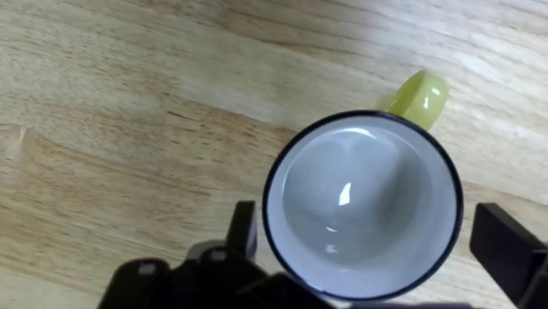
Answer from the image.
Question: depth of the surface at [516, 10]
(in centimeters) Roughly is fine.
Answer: Its depth is about 25 cm.

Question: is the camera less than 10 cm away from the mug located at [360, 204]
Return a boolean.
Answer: false

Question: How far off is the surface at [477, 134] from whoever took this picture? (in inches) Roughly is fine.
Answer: Somewhere near 10 in.

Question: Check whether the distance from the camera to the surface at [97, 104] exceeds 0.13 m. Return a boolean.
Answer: true

